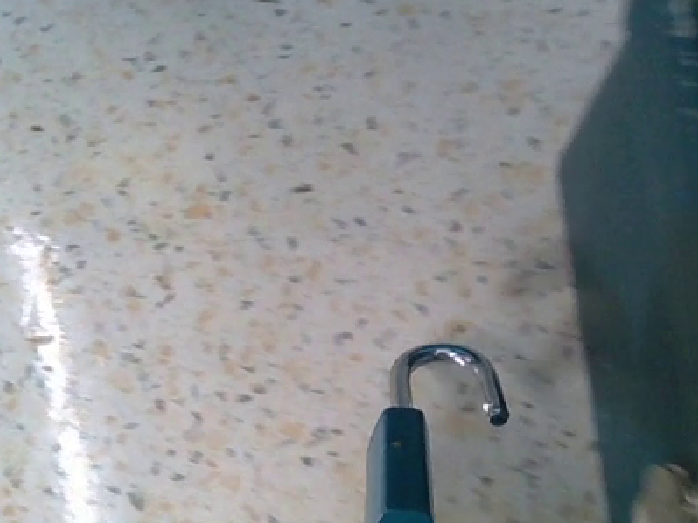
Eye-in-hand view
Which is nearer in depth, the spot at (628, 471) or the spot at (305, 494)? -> the spot at (628, 471)
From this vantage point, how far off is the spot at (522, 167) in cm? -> about 15.6cm
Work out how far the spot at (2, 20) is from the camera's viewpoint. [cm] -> about 17.7cm
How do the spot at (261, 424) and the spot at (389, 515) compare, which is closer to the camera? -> the spot at (389, 515)
